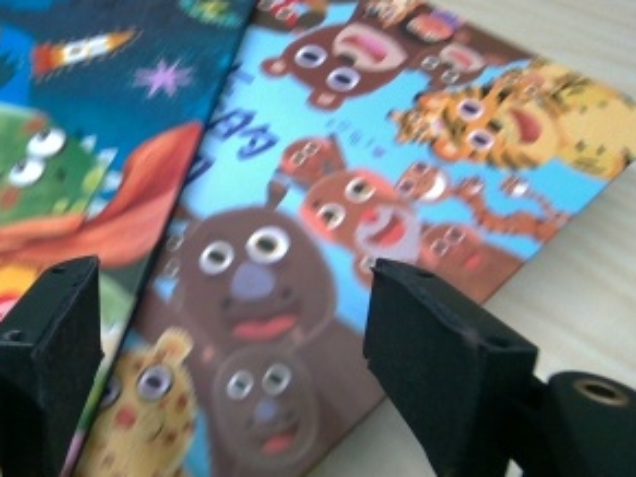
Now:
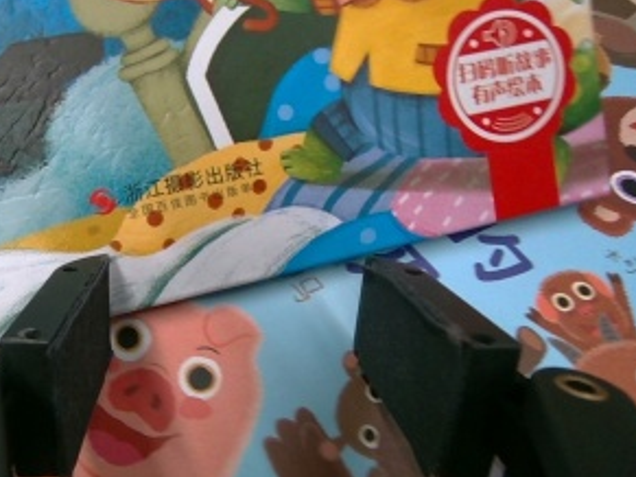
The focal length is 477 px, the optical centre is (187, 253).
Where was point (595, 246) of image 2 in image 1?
[319, 119]
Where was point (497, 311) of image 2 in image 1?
[254, 174]
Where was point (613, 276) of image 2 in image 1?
[330, 135]
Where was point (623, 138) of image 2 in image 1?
[337, 49]
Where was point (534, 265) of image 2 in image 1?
[278, 141]
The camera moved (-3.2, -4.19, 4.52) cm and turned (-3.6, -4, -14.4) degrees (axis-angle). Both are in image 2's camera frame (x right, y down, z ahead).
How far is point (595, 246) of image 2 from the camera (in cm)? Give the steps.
In image 1: (319, 119)
Lens distortion: small
With the camera's turn undone = (319, 119) rotated by (3.6, 4, 14.4) degrees = (393, 126)
Shift in x = 393 - 595 = -202 px
Pixels from centre = 393 - 187 = 206 px
Depth = (focal length * move right - pixels from centre * move ahead) / shift = (477 * (-3.2) - 206 * 4.52) / (-202) = (-1526.4 - 931.12) / (-202) = -2457.52 / (-202) = 12.2 cm
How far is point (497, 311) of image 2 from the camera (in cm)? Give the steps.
In image 1: (254, 174)
Lens distortion: small
With the camera's turn undone = (254, 174) rotated by (3.6, 4, 14.4) degrees = (311, 166)
Shift in x = 311 - 497 = -186 px
Pixels from centre = 311 - 187 = 124 px
Depth = (focal length * move right - pixels from centre * move ahead) / shift = (477 * (-3.2) - 124 * 4.52) / (-186) = (-1526.4 - 560.48) / (-186) = -2086.88 / (-186) = 11.2 cm
